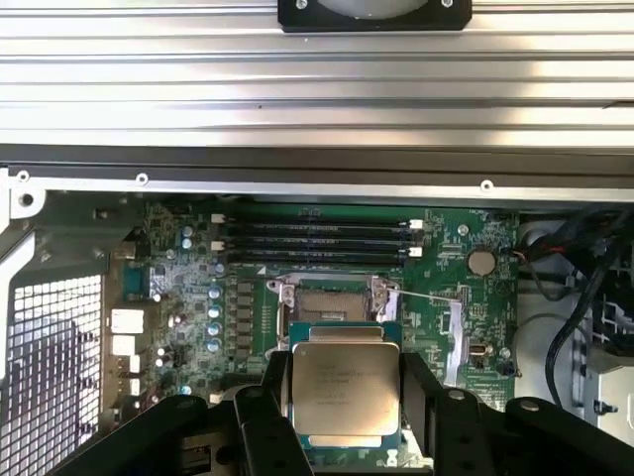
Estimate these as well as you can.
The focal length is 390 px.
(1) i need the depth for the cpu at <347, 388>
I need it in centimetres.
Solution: 13.6 cm
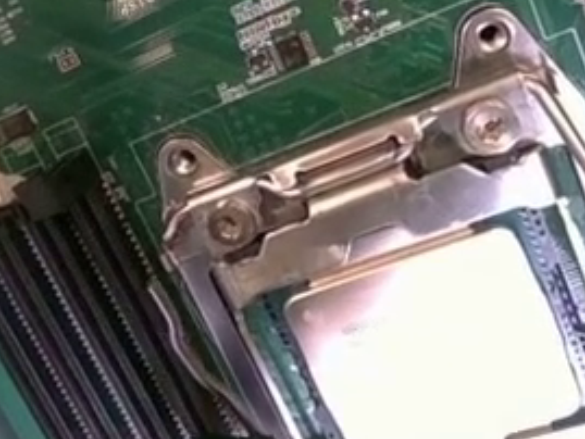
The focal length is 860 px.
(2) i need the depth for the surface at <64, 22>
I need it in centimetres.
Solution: 14.8 cm
